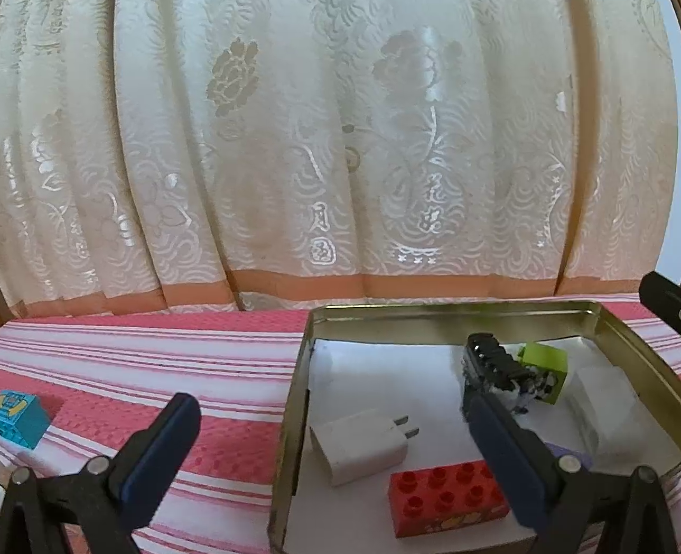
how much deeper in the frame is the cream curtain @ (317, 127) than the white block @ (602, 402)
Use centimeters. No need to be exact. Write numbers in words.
Twelve centimetres
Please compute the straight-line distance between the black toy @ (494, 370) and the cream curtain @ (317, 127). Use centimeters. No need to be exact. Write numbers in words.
Twenty-five centimetres
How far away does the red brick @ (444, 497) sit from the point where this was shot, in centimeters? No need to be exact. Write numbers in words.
Twelve centimetres
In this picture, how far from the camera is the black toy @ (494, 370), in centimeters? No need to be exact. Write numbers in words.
Eighteen centimetres
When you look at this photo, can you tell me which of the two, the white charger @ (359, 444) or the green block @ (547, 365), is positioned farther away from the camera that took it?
The green block
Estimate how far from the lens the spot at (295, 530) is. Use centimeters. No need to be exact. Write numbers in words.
Thirteen centimetres
